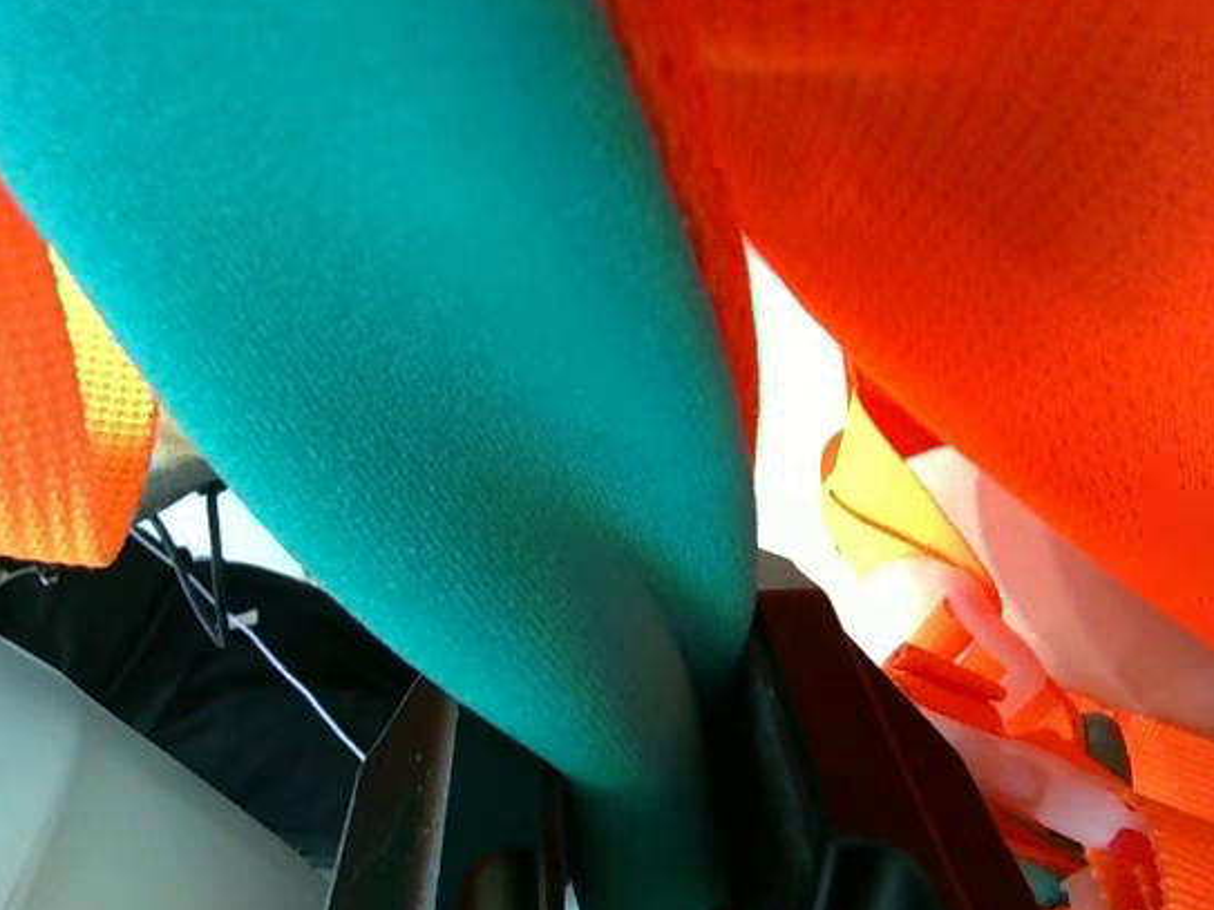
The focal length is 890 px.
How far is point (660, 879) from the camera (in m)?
0.070
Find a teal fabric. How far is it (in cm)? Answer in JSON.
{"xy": [354, 193], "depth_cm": 5.0}
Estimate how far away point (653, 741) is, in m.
0.064
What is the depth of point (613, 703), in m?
0.061
